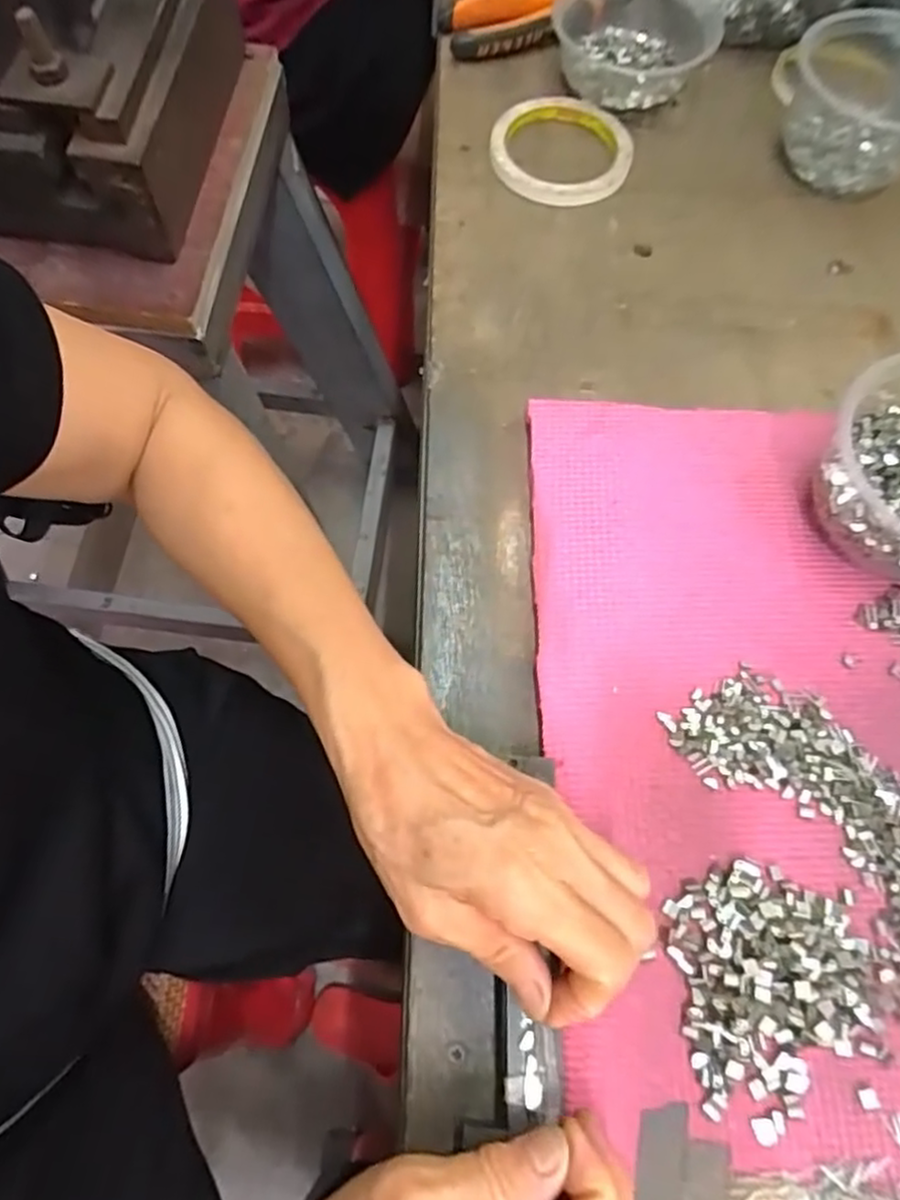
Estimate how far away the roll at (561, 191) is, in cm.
48.5
